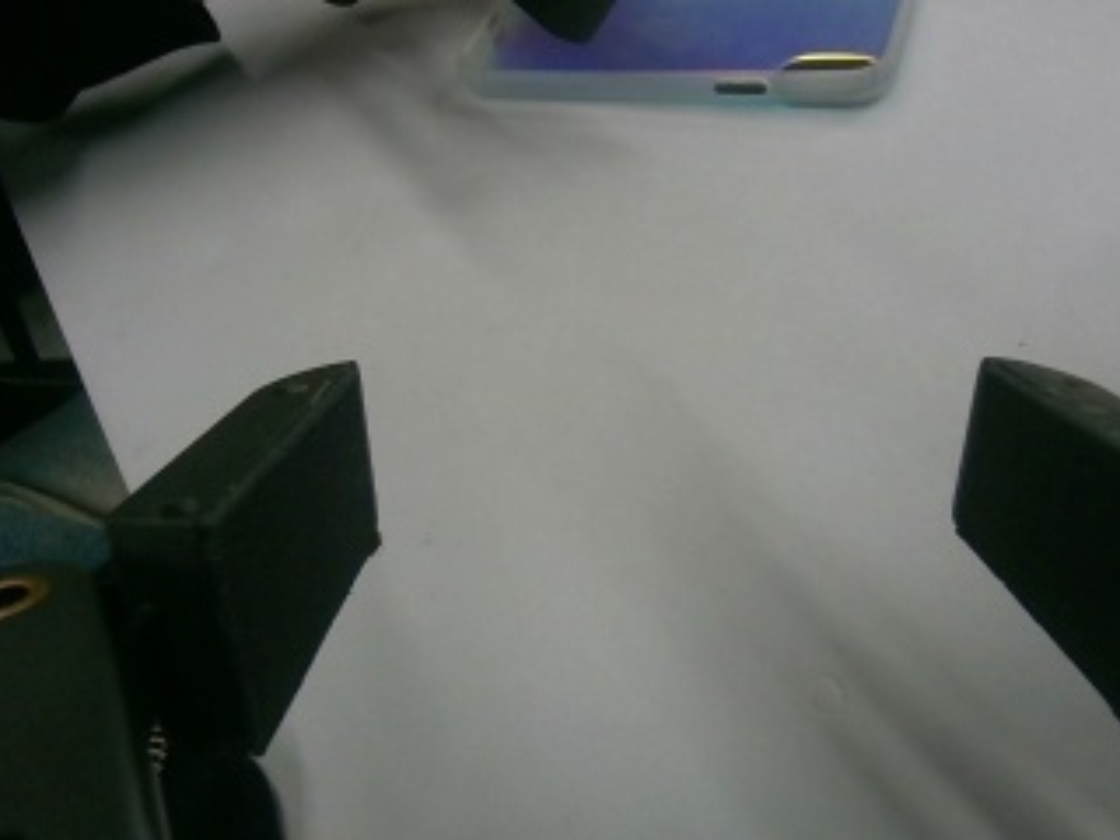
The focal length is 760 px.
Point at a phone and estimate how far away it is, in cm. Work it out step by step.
Pixel: (677, 50)
Endpoints: (470, 52), (897, 52)
Apparent size = 897 − 470 = 427 px
Physical size ≈ 15.1 cm
Distance from the camera = focal length × physical size / apparent size = 760 × 15.1 / 427 = 26.9 cm
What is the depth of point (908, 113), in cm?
21.5
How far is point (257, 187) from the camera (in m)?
0.269
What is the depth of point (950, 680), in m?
0.137
